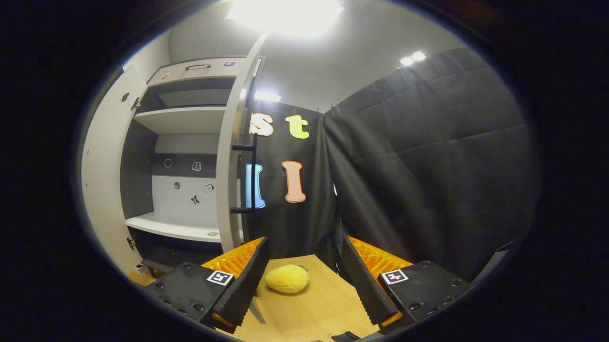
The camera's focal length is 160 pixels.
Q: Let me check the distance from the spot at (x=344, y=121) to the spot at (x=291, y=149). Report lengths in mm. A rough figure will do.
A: about 485 millimetres
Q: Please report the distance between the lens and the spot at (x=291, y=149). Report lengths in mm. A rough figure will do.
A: about 1044 millimetres
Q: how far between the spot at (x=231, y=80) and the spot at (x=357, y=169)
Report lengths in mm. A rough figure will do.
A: about 920 millimetres
